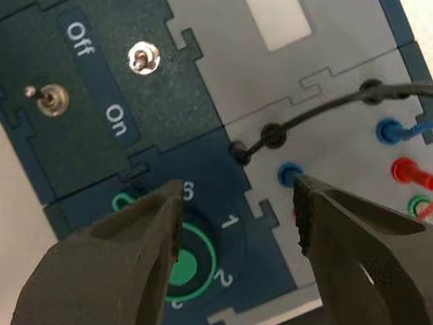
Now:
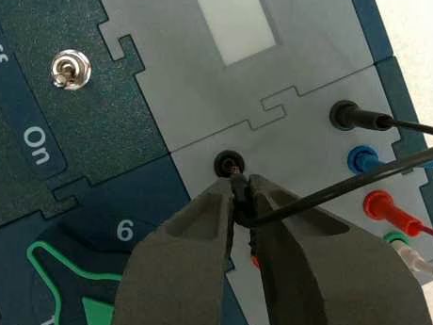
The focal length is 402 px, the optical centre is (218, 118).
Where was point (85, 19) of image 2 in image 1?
[155, 17]
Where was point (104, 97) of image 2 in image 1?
[170, 80]
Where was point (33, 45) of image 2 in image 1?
[114, 39]
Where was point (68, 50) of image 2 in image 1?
[142, 42]
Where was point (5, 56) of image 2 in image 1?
[92, 49]
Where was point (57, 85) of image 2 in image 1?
[133, 70]
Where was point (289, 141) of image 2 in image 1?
[324, 115]
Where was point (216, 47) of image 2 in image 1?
[261, 37]
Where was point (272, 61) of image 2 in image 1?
[308, 47]
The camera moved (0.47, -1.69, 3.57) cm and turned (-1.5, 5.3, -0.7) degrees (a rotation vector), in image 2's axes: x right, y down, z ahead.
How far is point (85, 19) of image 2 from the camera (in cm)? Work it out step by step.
Same point in image 1: (155, 17)
Lens distortion: small
Without the rotation = (155, 17) rotated by (1.5, -5.3, 0.7) degrees = (117, 3)
Parallax in x = 117 - 85 = 32 px
Pixels from centre = 117 - 218 = -101 px
Depth = (focal length × move right - pixels from centre × move ahead) / parallax = (402 × 0.47 - (-101) × 3.57) / 32 = (188.94 - (-360.57)) / 32 = 549.51 / 32 = 17.2 cm
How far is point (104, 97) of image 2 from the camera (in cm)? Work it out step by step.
Same point in image 1: (170, 80)
Lens distortion: small
Without the rotation = (170, 80) rotated by (1.5, -5.3, 0.7) degrees = (132, 68)
Parallax in y = 68 - 97 = -29 px
Pixels from centre = 68 - 118 = -50 px
Depth = (focal length × move down - pixels from centre × move ahead) / parallax = (402 × (-1.69) - (-50) × 3.57) / (-29) = (-679.38 - (-178.5)) / (-29) = -500.88 / (-29) = 17.3 cm
